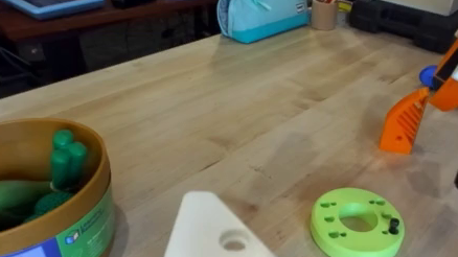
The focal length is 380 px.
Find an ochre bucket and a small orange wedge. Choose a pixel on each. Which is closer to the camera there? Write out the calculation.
Ochre bucket: at (56, 253), depth ≈ 26.5 cm
Small orange wedge: at (403, 126), depth ≈ 46.8 cm
Comparison: 26.5 < 46.8
Closer: ochre bucket
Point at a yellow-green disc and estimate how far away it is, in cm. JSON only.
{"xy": [356, 228], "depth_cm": 36.9}
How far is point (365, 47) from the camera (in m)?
0.759
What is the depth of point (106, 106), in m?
0.530
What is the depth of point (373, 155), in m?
0.476
